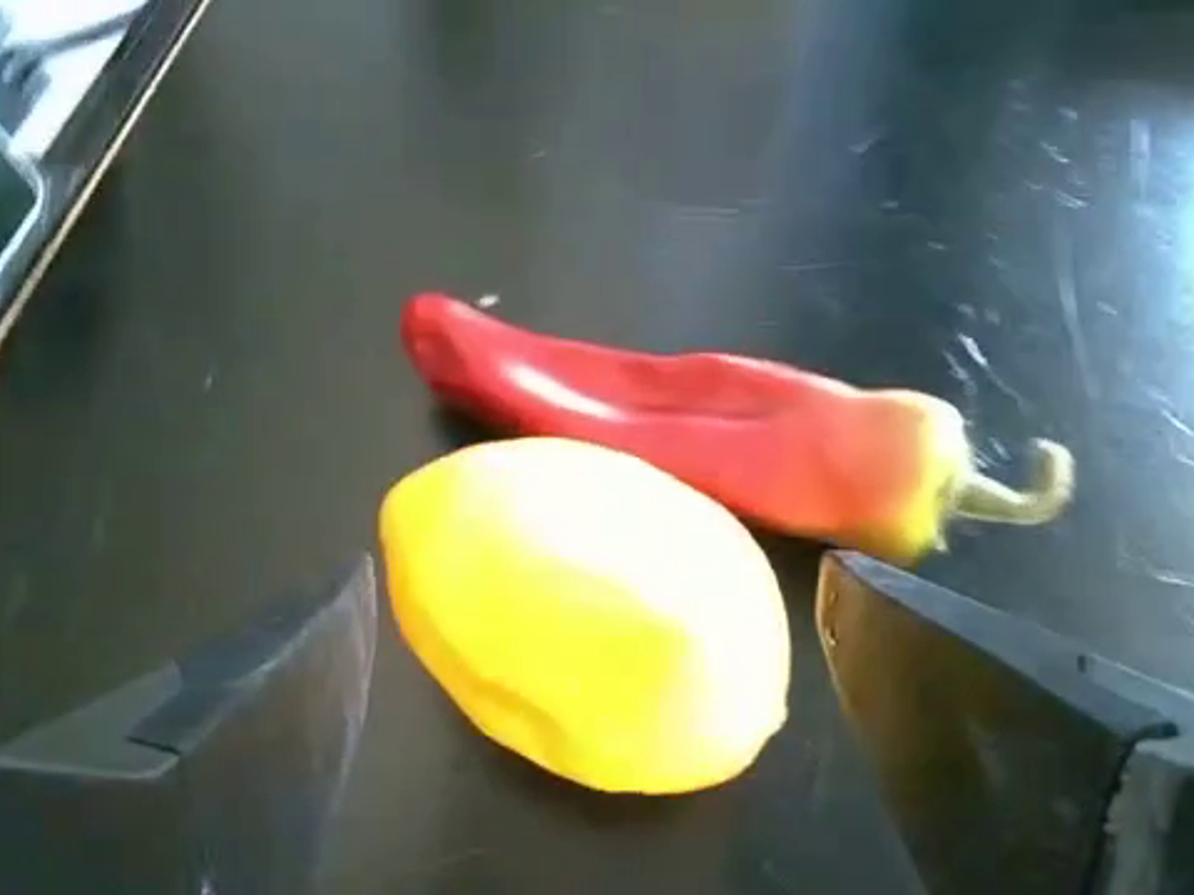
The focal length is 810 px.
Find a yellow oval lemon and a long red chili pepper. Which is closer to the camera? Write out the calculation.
Yellow oval lemon: at (590, 610), depth ≈ 12.7 cm
Long red chili pepper: at (722, 436), depth ≈ 16.0 cm
Depths: 12.7 < 16.0
Closer: yellow oval lemon
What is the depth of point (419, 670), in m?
0.174
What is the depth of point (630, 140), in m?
0.251
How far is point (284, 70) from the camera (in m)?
0.279
